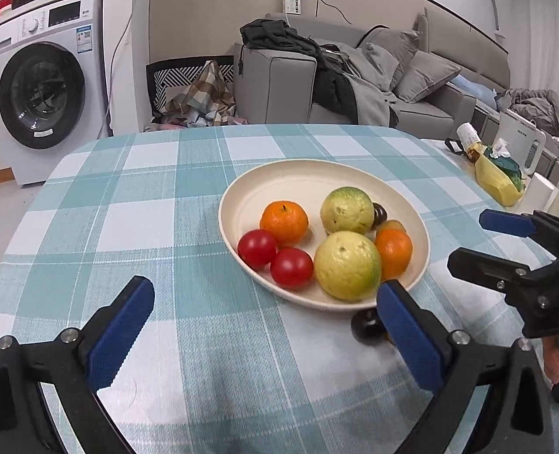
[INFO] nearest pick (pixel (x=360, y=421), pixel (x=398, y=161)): Pixel (x=360, y=421).
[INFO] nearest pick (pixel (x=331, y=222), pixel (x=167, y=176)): Pixel (x=331, y=222).
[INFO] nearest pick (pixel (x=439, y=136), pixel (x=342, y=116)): Pixel (x=342, y=116).
